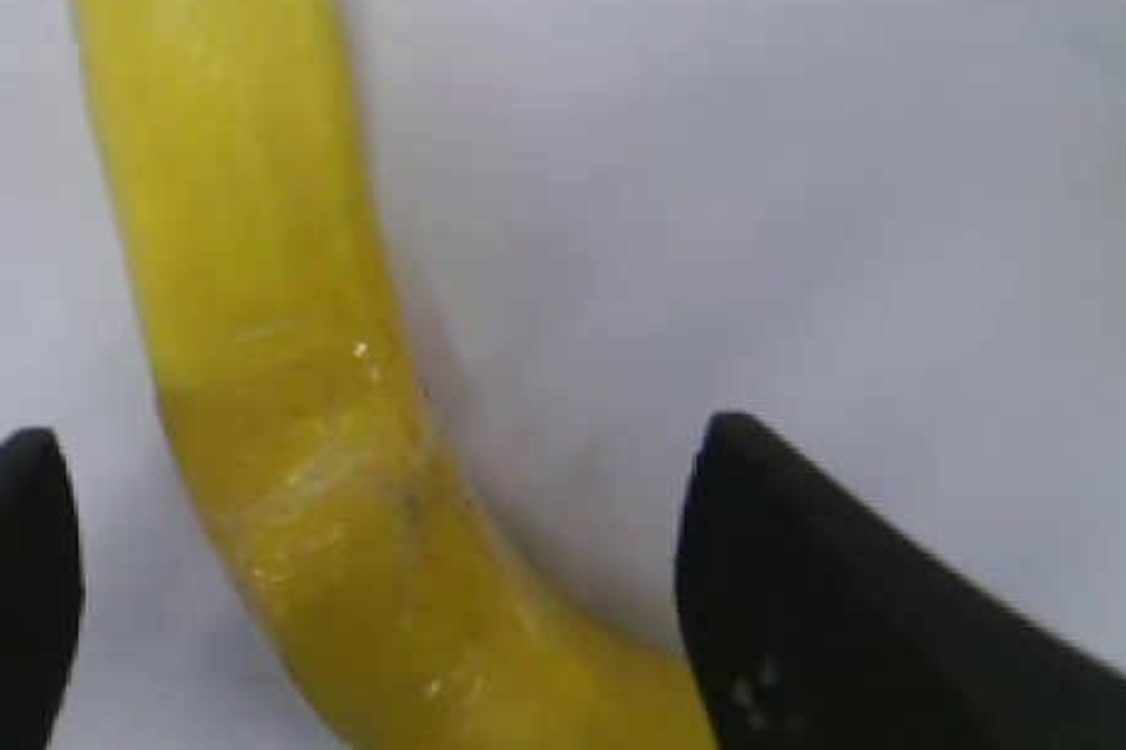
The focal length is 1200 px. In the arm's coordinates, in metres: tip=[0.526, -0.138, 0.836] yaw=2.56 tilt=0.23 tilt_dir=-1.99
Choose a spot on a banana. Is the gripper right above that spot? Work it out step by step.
Banana: pixel (298, 395)
Spot straight below the gripper: (388, 474)
Error right in the image ≈ -0.010 m
Error up in the image ≈ 0.009 m
Image right, in the arm's axes = (cos(yaw), sin(yaw)) = (cos(2.56), sin(2.56)) = (-0.836, 0.549)
Image up, in the arm's axes = (-sin(yaw), cos(yaw)) = (-0.549, -0.836)
Move = error right · image right + error up · image up = -0.010 · (-0.836, 0.549) + 0.009 · (-0.549, -0.836) = (0.003, -0.013) m
Goal = tip + move = (0.526, -0.138) + (0.003, -0.013) = (0.529, -0.151) m
Length of the move = √(0.003² + (-0.013)²) = 0.013 m
Lined up (within 0.02 m)? 0.013 < 0.02, so yes
